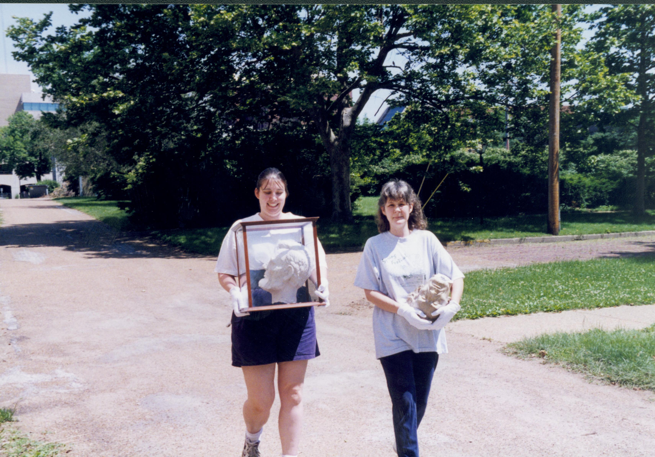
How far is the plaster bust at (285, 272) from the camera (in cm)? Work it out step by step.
Edge pixels: (301, 244), (272, 302)
True span ≈ 36.0 cm
Apparent span = sqrt((301 - 272)^2 + (302 - 244)^2) = 65 px
Focal length ≈ 570 px
Depth = focal length * true span / apparent span = 570 * 36.0 / 65 = 315.7 cm
